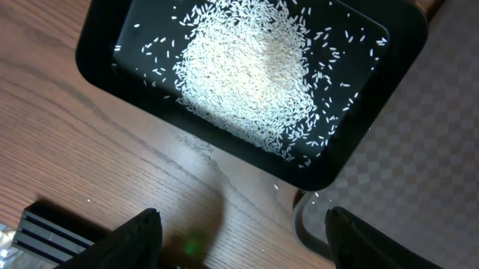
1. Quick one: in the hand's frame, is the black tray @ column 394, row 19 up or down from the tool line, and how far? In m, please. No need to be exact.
0.07 up
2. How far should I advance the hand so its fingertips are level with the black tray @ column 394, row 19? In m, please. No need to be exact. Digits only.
0.18
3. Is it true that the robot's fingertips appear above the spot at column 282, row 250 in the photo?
yes
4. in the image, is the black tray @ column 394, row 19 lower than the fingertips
no
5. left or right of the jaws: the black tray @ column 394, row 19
right
